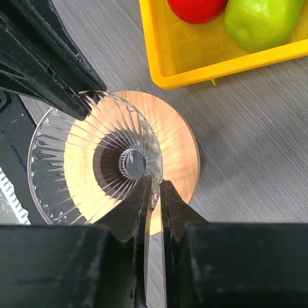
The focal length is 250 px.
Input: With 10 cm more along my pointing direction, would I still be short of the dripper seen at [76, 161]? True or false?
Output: False
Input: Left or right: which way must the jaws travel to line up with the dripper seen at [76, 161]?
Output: Left
